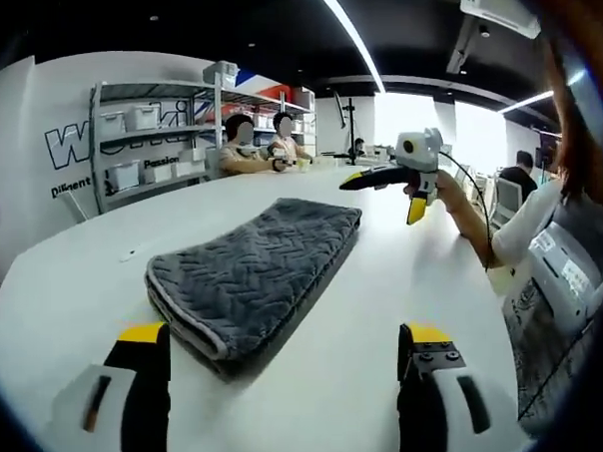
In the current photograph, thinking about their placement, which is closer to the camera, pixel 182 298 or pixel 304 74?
pixel 182 298

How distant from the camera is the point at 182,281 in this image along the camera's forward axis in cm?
19.0

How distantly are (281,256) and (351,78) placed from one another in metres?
5.357

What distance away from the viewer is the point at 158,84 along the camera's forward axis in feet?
4.859

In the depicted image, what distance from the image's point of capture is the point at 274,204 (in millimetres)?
433

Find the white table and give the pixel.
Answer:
(69, 289)

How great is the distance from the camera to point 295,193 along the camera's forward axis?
75.2cm

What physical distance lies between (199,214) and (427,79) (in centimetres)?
524.3

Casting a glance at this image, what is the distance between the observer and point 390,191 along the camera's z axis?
81.0 centimetres

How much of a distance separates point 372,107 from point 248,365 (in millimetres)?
5720

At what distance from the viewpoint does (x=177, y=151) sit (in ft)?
8.061

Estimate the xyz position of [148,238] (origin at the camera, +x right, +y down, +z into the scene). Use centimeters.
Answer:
(-33.8, 2.7, 37.7)

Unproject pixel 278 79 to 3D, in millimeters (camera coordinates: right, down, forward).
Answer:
(-466, -3099, 3654)

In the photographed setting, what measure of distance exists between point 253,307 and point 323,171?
4.353 ft

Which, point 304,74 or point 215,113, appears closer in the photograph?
point 215,113

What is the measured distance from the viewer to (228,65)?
2147mm

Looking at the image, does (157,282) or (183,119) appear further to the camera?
(183,119)

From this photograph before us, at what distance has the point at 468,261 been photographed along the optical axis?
27.7 centimetres
